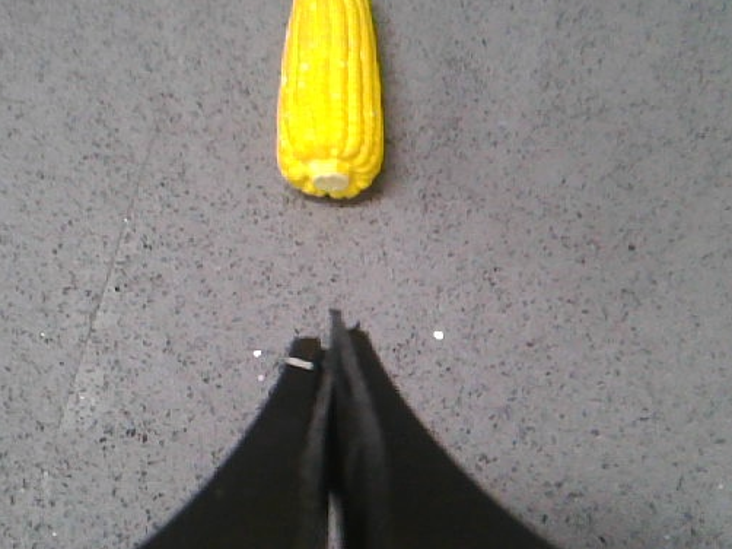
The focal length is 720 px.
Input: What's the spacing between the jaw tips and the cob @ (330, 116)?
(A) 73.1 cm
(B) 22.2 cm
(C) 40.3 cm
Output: B
